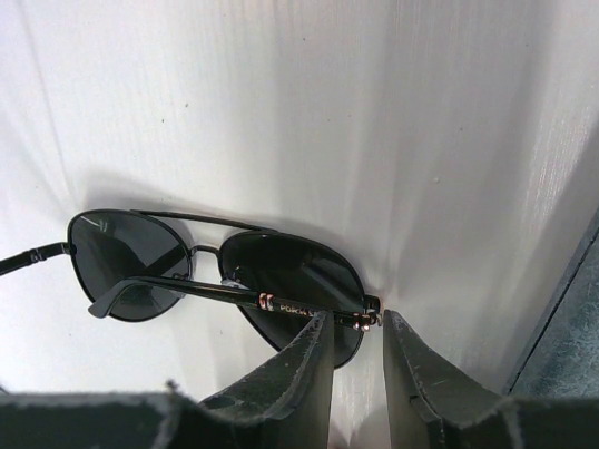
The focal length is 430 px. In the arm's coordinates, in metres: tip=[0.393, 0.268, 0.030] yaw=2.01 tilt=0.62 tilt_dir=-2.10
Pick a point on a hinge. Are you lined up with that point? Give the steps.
Hinge: pixel (367, 316)
Spot straight below the gripper: (355, 303)
Error right in the picture ≈ 0.004 m
Error up in the picture ≈ -0.005 m
Picture right, in the arm's axes = (cos(yaw), sin(yaw)) = (cos(2.01), sin(2.01)) = (-0.425, 0.905)
Picture up, in the arm's axes = (-sin(yaw), cos(yaw)) = (-0.905, -0.425)
Move = error right × picture right + error up × picture up = 0.004 × (-0.425, 0.905) + (-0.005) × (-0.905, -0.425) = (0.003, 0.006) m
New position = tip + move = (0.393, 0.268) + (0.003, 0.006) = (0.396, 0.274) m
Distance to move = √(0.003² + 0.006²) = 0.007 m
Lined up (within 0.02 m)? 0.007 < 0.02, so yes
